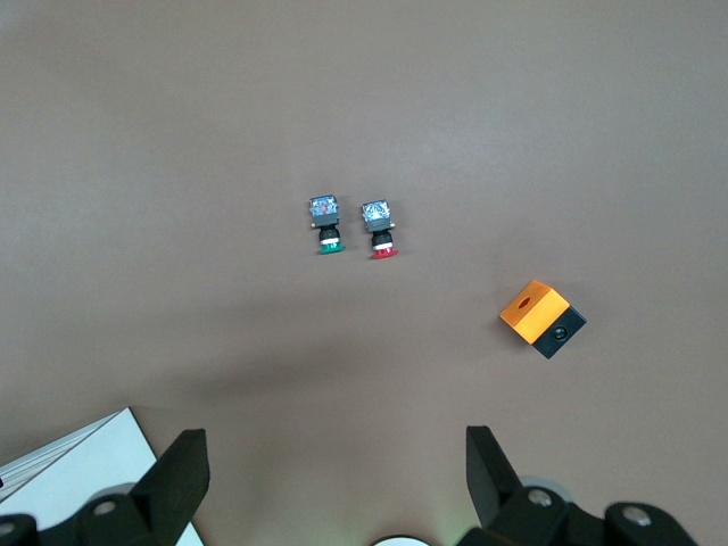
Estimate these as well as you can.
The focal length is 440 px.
Distance of the spot at pixel [245, 418] from the lens? Use meters. 0.687 meters
What's the depth of the spot at pixel [458, 175] in this frame? Use meters. 0.617 meters
Tell me the distance from the camera to the spot at pixel [88, 398]. Use meters. 0.693 meters
Give the depth of the spot at pixel [352, 371] relative to the camera. Use meters. 0.668 meters
